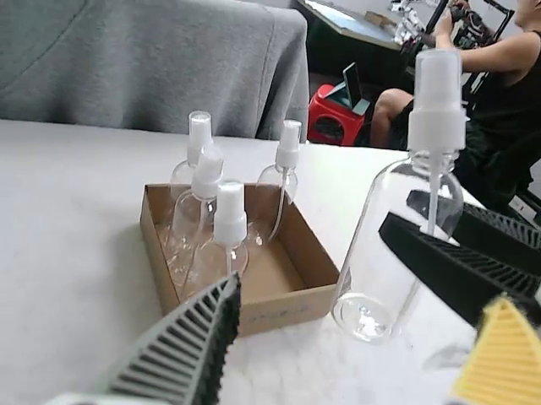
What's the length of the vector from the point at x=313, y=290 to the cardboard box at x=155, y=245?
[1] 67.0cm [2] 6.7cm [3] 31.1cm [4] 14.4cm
4
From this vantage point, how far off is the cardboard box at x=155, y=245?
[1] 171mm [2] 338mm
2
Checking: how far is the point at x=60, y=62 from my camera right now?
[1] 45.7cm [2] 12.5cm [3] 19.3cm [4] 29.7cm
1
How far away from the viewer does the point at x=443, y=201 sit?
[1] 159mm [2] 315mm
1
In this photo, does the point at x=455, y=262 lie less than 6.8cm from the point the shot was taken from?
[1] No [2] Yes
1
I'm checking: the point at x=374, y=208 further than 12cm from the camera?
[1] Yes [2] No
1
